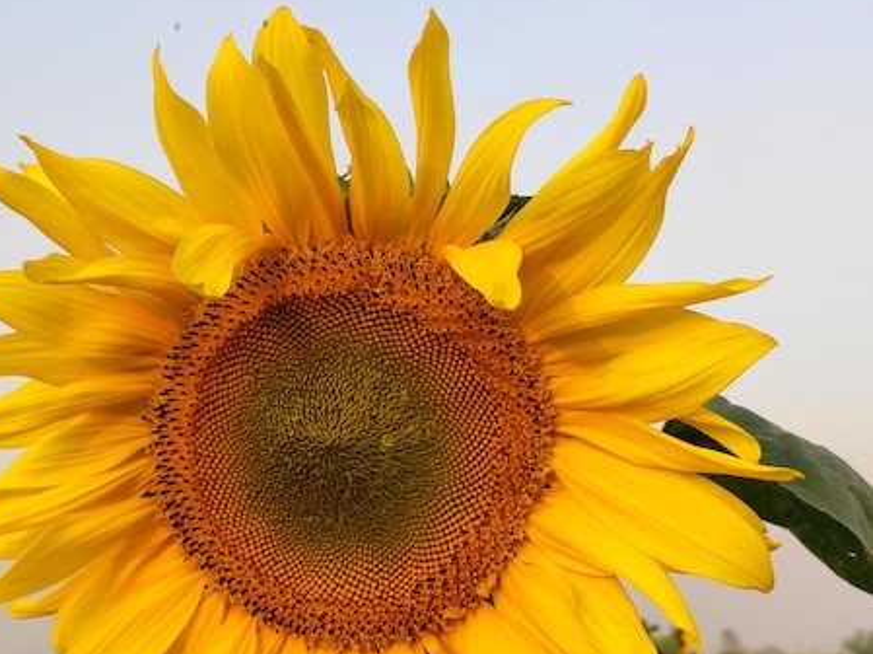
What is the depth value of the sunflower at (356,446) (mm)? Digits only. 573
What's the camera's distance to the spot at pixel (539,481) (mm)? Digits only. 563
Tell me the distance between the camera and the flower disc. Give it in mm. Digits only. 573
What's the spatial distance between the spot at pixel (702,351) and the sunflower at (356,446) (mm)? Digits only. 108
Is the spot at pixel (619,549) nearer than 300 millimeters to the camera or not? Answer yes or no. no
